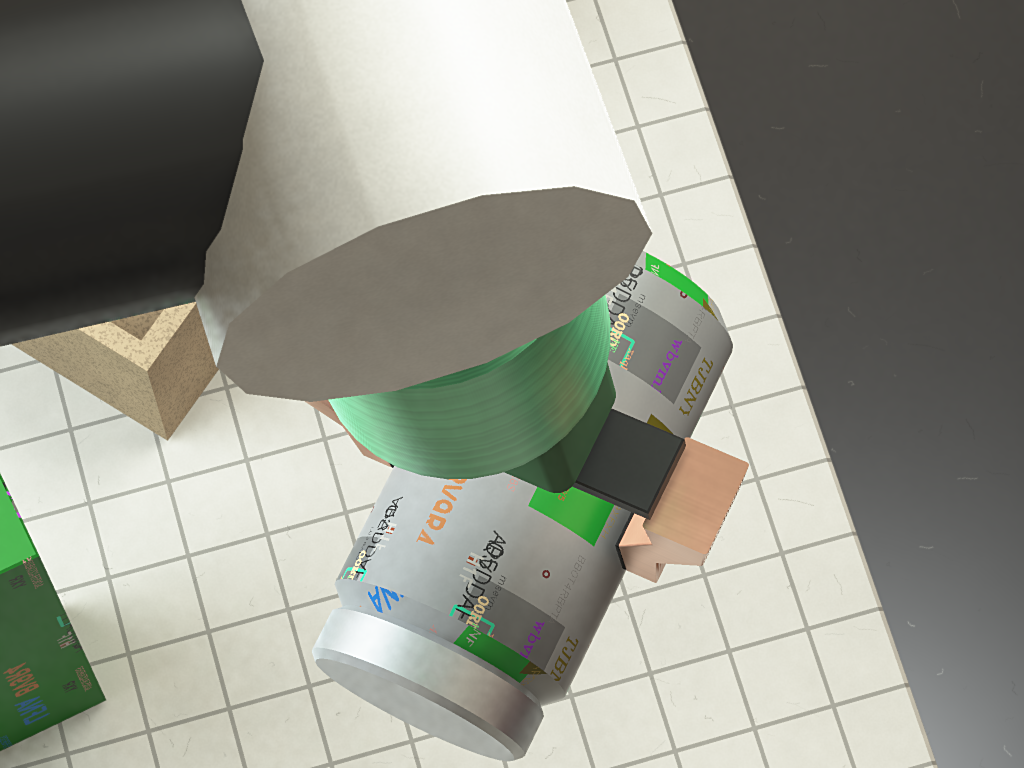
the point at (x=217, y=131) depth value: 20.4 in.
the point at (x=11, y=724) distance from viewpoint: 43.2 in.
the point at (x=874, y=635) depth estimate: 44.8 in.
